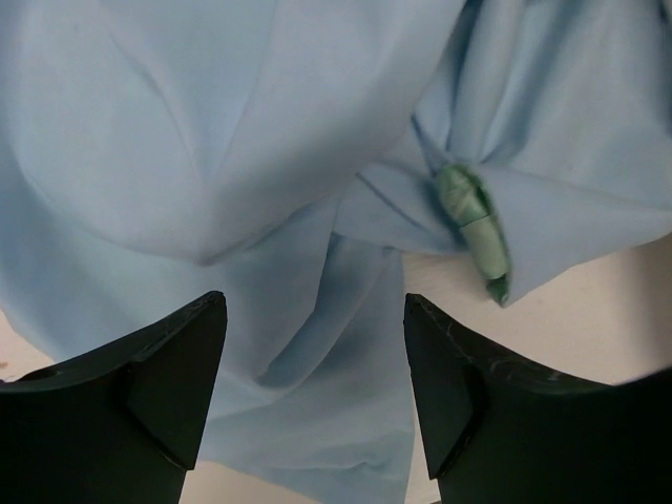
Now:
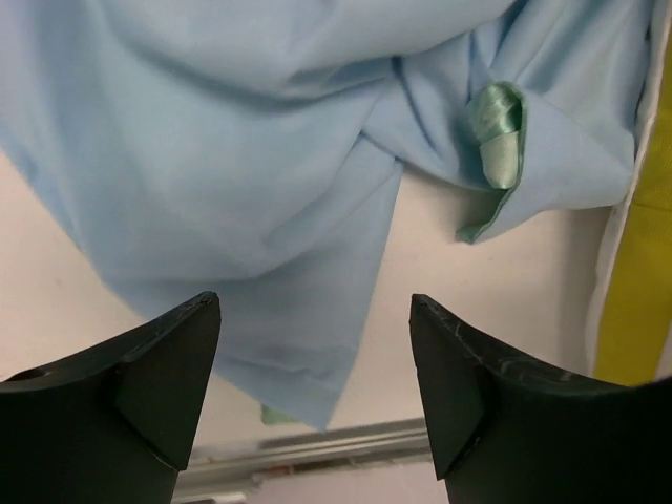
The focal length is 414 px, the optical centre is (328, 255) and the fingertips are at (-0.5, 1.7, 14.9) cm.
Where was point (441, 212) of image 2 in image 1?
[461, 273]
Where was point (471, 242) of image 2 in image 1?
[501, 304]
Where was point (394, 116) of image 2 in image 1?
[364, 210]
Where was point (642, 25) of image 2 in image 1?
[647, 6]
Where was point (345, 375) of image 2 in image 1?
[408, 459]
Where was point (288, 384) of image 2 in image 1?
[346, 482]
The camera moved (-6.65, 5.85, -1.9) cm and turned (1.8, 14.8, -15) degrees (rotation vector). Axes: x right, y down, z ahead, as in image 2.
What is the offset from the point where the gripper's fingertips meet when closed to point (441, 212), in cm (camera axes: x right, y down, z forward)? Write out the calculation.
In image 1: (461, 273)
Lens distortion: small
Without the rotation = (461, 273) rotated by (-1.8, -14.8, 15) degrees = (341, 304)
Shift in x = 341 − 441 = -100 px
Pixels from centre = 341 − 328 = 13 px
Depth = (focal length × move right − pixels from centre × move ahead) / shift = (414 × (-6.65) − 13 × (-1.9)) / (-100) = (-2753.1 − (-24.7)) / (-100) = -2728.4 / (-100) = 27.3 cm
Right of the camera = (x − centre x) × depth / focal length = (441 − 328) × 27.3 / 414 = 7.5 cm
Down from the camera = (y − centre y) × depth / focal length = (212 − 255) × 27.3 / 414 = -2.8 cm
From the fingertips = (right, down, depth) − fingertips = (7.5, -2.8, 27.3) − (-0.5, 1.7, 14.9) = (8.0, -4.5, 12.4) cm
Between the fingers? no
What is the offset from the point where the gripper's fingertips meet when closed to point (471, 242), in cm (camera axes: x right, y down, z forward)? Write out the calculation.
In image 1: (501, 304)
Lens distortion: small
Without the rotation = (501, 304) rotated by (-1.8, -14.8, 15) degrees = (368, 341)
Shift in x = 368 − 471 = -103 px
Pixels from centre = 368 − 328 = 40 px
Depth = (focal length × move right − pixels from centre × move ahead) / shift = (414 × (-6.65) − 40 × (-1.9)) / (-103) = (-2753.1 − (-76)) / (-103) = -2677.1 / (-103) = 26.0 cm
Right of the camera ≈ 9.1 cm
Down from the camera ≈ -0.9 cm
From the fingertips = (right, down, depth) − fingertips = (9.1, -0.9, 26.0) − (-0.5, 1.7, 14.9) = (9.6, -2.6, 11.1) cm
Between the fingers? no
